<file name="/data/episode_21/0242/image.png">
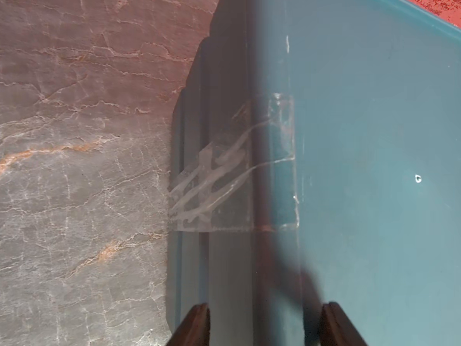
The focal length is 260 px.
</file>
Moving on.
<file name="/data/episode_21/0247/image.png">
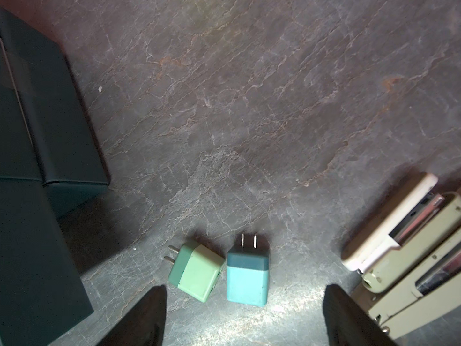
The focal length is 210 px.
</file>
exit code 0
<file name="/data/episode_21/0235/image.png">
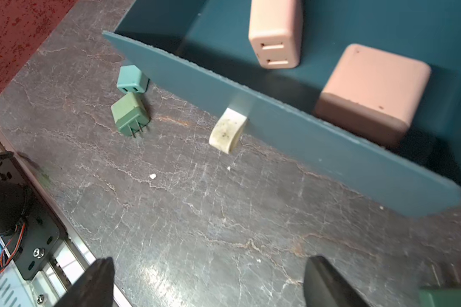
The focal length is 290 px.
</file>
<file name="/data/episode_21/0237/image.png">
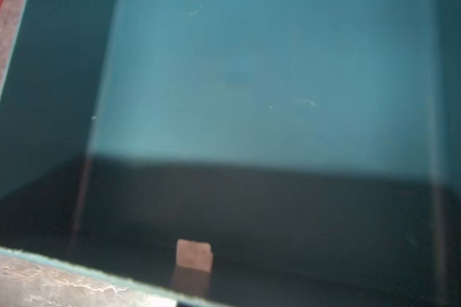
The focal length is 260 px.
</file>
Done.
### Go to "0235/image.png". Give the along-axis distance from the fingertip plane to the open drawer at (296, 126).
Approximately 43 mm.

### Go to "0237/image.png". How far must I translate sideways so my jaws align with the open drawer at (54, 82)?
Left 76 mm.

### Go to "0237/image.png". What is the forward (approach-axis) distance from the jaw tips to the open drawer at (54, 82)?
Approximately 74 mm.

